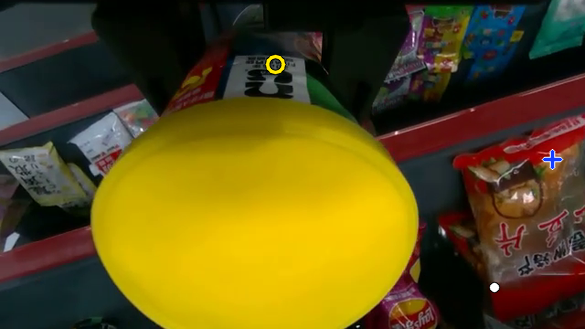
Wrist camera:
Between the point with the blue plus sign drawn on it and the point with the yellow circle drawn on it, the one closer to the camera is the point with the yellow circle drawn on it.
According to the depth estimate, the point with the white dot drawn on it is 42.0 cm from the camera.
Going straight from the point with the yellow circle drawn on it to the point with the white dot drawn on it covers 50.1 cm.
